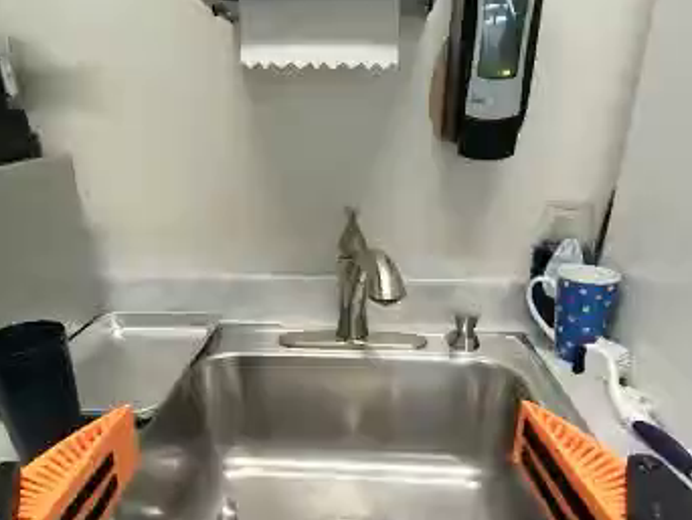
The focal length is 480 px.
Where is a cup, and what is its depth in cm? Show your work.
Pixel: (583, 288)
Endpoints: (540, 329), (620, 273)
Apparent size = √((620 - 540)² + (329 - 273)²) = 98 px
Physical size ≈ 14.7 cm
Distance = focal length · physical size / apparent size = 480 · 14.7 / 98 = 72.0 cm
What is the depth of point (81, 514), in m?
0.144
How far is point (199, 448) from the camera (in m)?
0.802
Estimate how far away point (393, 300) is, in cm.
60.4
